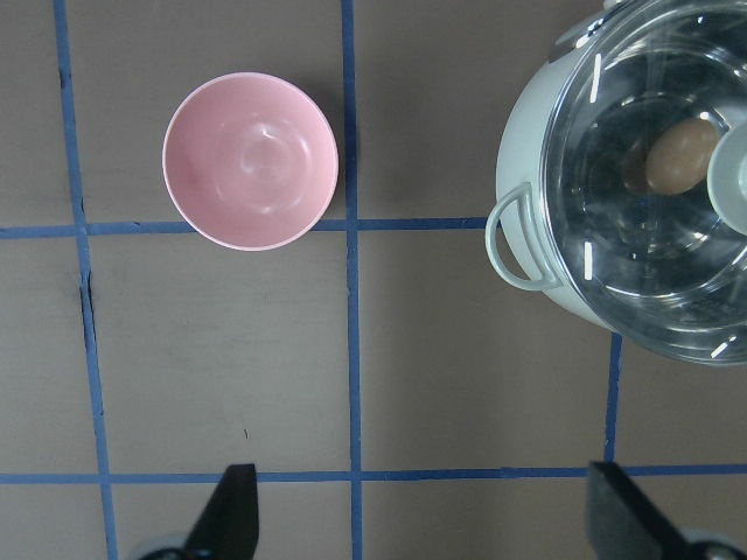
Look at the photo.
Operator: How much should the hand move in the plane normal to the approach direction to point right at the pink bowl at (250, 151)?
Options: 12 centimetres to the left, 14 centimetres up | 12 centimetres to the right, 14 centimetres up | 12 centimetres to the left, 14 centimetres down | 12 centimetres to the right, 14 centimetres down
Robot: 12 centimetres to the left, 14 centimetres up
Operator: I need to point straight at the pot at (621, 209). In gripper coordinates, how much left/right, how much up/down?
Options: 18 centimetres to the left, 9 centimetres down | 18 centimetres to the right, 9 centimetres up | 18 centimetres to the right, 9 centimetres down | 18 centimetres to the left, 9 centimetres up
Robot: 18 centimetres to the right, 9 centimetres up
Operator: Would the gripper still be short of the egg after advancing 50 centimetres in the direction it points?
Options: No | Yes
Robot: No
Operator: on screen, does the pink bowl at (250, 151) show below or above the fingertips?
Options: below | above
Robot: above
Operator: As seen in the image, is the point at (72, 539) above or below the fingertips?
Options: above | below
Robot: below
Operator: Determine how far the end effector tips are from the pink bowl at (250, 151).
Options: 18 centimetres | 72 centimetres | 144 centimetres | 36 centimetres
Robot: 36 centimetres
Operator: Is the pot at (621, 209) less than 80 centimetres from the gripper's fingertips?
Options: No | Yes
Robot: Yes
